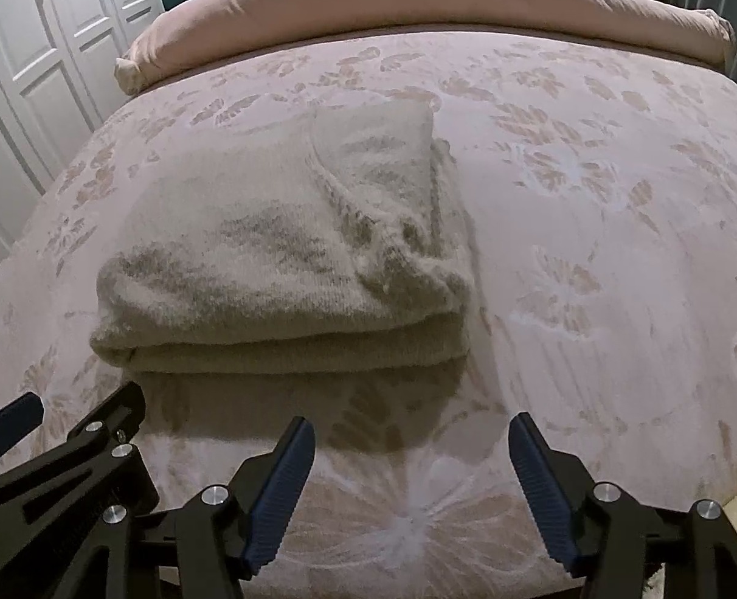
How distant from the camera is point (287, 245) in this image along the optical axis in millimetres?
195

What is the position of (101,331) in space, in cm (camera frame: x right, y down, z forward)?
(-17.5, 1.7, 19.8)

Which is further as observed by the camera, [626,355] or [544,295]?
[544,295]

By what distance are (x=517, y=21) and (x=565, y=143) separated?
544 mm

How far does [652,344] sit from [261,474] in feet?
0.75

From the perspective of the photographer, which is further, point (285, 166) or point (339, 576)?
point (285, 166)

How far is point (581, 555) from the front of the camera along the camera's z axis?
53mm

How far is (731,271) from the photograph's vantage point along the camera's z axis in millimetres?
202

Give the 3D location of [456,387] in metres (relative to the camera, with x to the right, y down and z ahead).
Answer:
(0.048, 0.048, 0.196)

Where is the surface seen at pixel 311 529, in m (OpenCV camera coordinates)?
(-0.033, 0.117, 0.165)

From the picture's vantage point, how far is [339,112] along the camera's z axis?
28.6 centimetres

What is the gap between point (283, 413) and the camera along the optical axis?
20.4 cm

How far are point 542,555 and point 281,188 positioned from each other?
0.25 meters

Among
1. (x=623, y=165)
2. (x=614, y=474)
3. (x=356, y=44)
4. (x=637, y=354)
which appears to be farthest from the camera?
(x=356, y=44)

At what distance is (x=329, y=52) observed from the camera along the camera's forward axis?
0.59m

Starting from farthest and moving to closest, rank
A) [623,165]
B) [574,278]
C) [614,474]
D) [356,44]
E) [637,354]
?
[356,44], [623,165], [574,278], [637,354], [614,474]

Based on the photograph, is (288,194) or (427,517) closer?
(427,517)

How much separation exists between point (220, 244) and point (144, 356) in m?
0.10

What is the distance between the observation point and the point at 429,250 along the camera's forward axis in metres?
0.18

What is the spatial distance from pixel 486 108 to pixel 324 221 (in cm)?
29.4

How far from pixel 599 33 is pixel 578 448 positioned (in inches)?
36.03

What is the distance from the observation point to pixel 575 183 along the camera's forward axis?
11.09 inches

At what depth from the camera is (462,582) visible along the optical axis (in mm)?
138
